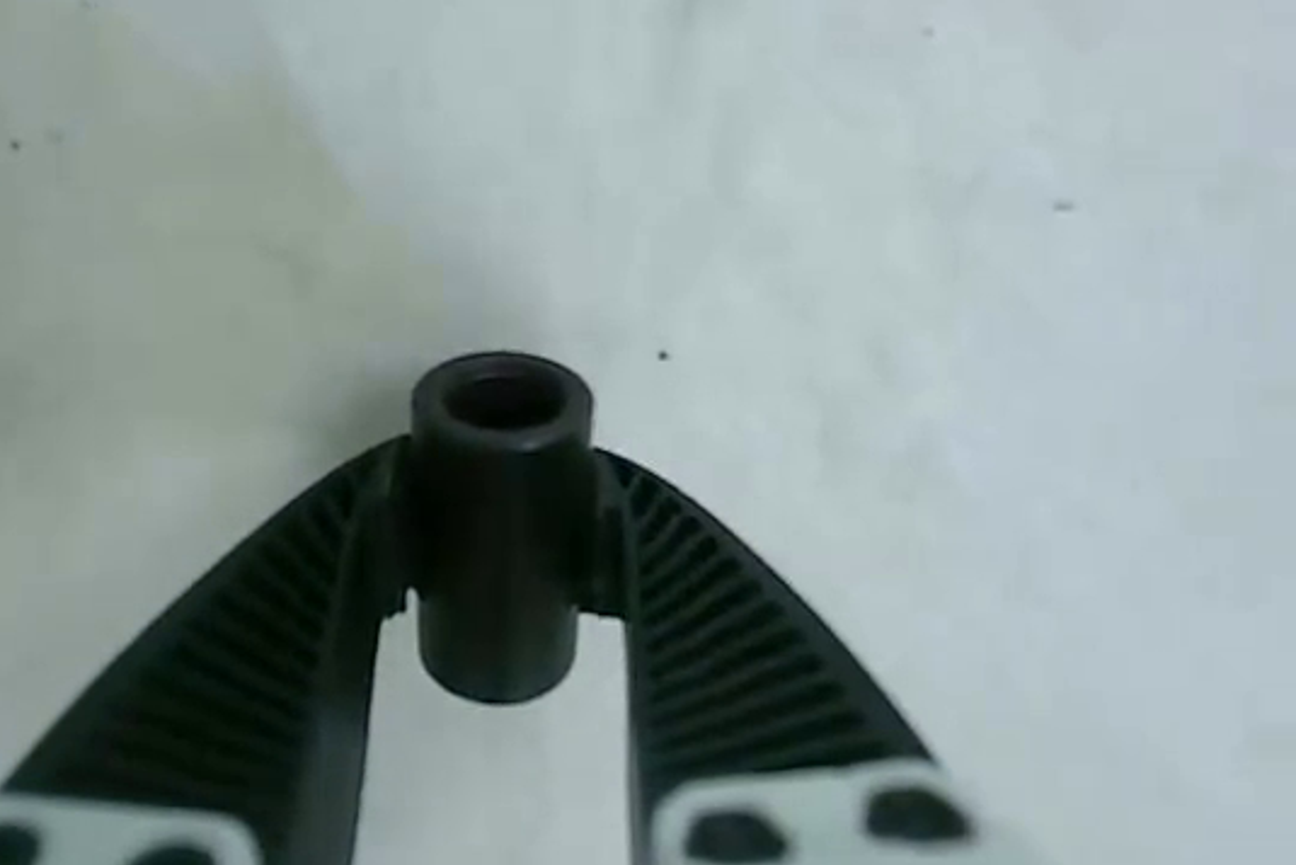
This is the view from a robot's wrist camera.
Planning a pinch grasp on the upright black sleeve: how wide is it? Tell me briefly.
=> The true width of the upright black sleeve is 24 mm.
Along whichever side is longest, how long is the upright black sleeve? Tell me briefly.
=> The physical length of the upright black sleeve comes to roughly 42 mm.
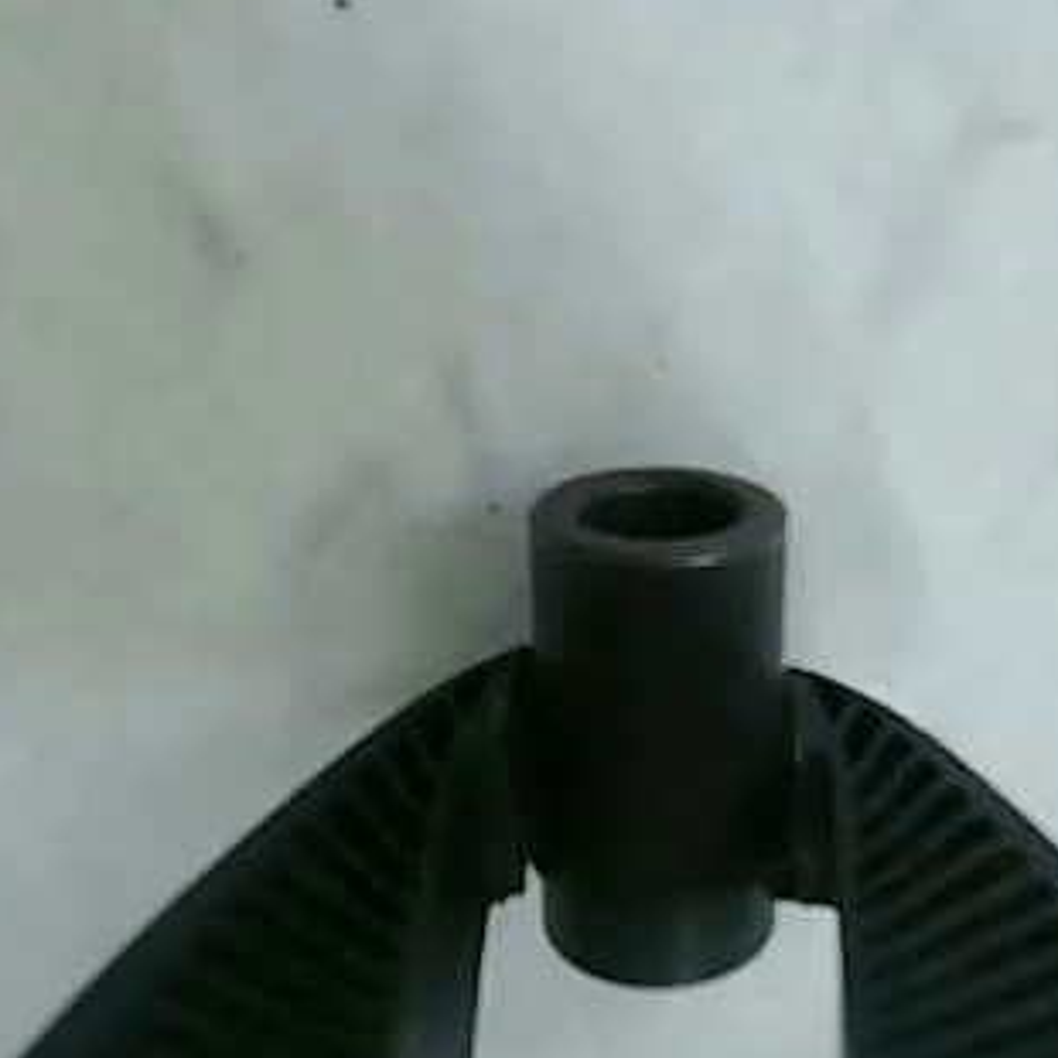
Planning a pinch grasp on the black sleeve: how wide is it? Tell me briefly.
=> The true width of the black sleeve is 21 mm.
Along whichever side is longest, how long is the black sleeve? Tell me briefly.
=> The physical length of the black sleeve comes to roughly 43 mm.
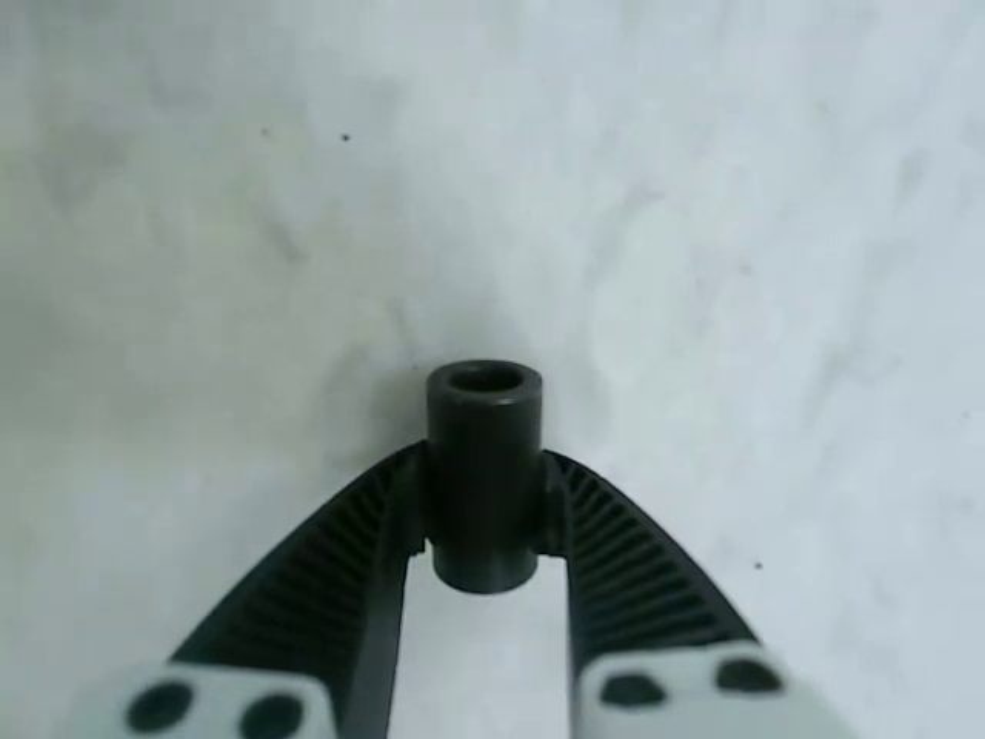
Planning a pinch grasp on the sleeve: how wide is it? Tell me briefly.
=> The true width of the sleeve is 19 mm.
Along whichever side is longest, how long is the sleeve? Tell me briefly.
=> The physical length of the sleeve comes to roughly 43 mm.
